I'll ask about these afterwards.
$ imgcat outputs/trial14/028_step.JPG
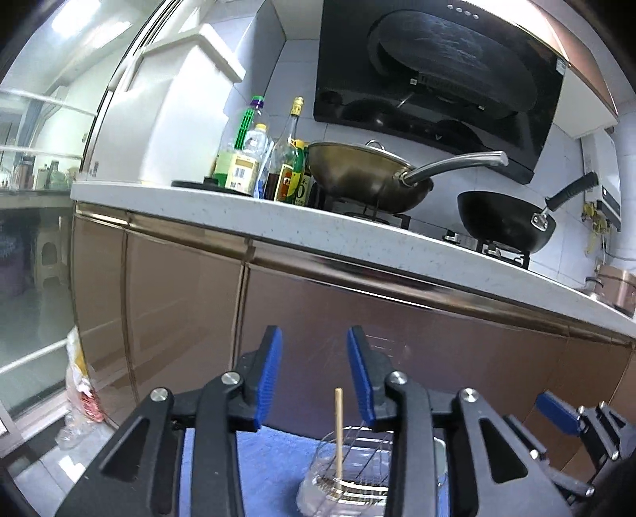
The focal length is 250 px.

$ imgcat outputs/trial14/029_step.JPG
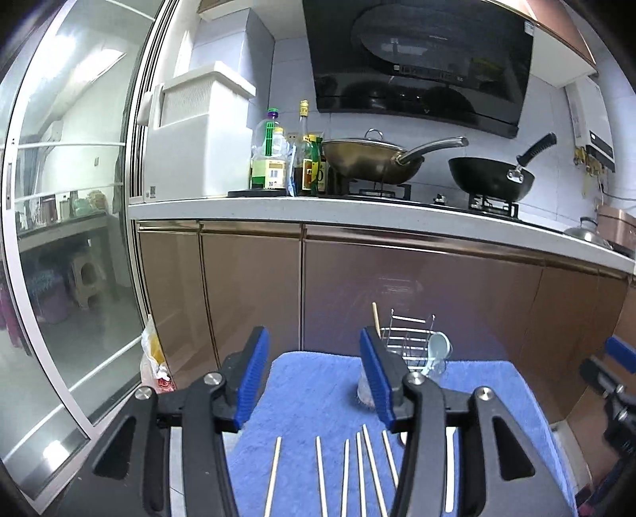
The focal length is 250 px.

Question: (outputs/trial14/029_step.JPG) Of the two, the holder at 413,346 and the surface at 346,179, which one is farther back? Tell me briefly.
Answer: The surface at 346,179 is more distant.

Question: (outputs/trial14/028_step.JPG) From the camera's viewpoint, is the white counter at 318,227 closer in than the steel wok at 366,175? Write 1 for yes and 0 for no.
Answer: 1

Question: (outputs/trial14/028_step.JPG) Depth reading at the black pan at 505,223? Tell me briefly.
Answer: 43.9 cm, roughly.

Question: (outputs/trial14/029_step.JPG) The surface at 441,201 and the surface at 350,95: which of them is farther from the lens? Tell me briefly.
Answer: It would be the surface at 350,95.

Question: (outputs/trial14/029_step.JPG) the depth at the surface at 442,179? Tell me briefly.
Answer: Looks like 86.9 cm.

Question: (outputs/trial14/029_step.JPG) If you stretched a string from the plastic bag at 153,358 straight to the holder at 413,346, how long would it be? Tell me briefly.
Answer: They're about 87.2 cm apart.

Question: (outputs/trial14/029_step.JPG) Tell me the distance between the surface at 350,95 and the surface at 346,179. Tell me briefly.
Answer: Just about 37.6 cm.

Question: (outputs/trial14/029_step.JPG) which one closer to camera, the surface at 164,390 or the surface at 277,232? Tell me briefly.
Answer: The surface at 277,232 is the nearer one.

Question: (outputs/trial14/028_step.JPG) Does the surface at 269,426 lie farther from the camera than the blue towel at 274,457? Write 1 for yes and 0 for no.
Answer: 1

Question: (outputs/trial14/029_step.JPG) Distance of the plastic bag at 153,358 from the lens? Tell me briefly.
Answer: Around 72.4 cm.

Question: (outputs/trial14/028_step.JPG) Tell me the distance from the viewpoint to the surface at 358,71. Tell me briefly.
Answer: The camera is 58.2 cm from the surface at 358,71.

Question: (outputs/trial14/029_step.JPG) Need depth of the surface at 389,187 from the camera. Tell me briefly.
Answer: It's about 70.8 cm away.

